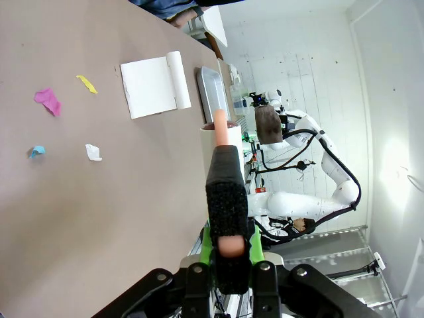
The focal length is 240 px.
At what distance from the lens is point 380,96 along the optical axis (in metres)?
2.66

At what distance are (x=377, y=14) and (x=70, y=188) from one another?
340.2 cm

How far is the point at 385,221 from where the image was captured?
2955 millimetres

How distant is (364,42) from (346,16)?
23.68 inches

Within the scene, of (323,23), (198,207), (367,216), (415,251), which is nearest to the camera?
(198,207)

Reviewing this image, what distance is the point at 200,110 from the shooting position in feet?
2.56

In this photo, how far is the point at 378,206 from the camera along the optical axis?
10.482 feet

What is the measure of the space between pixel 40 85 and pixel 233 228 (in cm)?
27.4

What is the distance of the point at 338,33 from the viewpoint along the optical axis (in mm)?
2995

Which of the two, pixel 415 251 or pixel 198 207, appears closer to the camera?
pixel 198 207

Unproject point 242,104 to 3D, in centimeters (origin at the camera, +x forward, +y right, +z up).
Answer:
(235.9, 26.6, 68.3)

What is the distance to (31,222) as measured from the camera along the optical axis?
0.20 m

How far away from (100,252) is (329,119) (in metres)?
3.91

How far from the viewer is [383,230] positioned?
3.03 meters

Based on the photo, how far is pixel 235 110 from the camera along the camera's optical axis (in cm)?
241.6

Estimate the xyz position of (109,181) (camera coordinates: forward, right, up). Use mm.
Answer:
(331, -159, -13)

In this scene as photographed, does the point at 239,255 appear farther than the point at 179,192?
No
